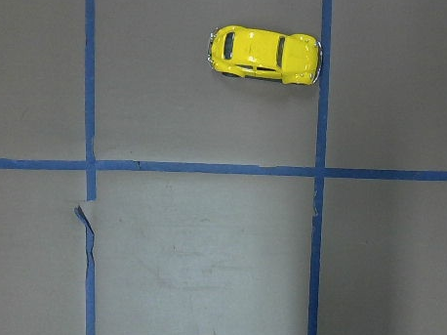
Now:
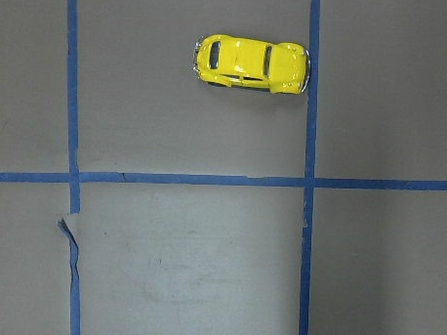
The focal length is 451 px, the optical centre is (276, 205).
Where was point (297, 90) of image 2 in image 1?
[309, 81]
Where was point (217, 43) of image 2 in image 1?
[231, 34]
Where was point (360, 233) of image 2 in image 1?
[369, 223]
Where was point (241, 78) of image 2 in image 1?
[254, 68]
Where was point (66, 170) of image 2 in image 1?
[83, 158]
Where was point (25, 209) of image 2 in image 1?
[43, 196]
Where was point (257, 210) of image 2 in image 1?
[268, 199]
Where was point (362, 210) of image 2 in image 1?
[372, 200]
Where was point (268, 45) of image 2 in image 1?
[281, 36]
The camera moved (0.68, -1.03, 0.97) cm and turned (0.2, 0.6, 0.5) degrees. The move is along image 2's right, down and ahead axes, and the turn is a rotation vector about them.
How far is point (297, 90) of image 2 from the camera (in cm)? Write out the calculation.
Same point in image 1: (309, 81)
Lens distortion: small
Without the rotation = (309, 81) rotated by (-0.2, -0.6, -0.5) degrees = (303, 83)
Shift in y = 83 - 90 = -7 px, too small to triangulate
Depth ≈ 44.0 cm
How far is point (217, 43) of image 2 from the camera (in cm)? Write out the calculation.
Same point in image 1: (231, 34)
Lens distortion: small
Without the rotation = (231, 34) rotated by (-0.2, -0.6, -0.5) degrees = (225, 36)
Shift in x = 225 - 217 = 8 px, too small to triangulate
Depth ≈ 42.7 cm
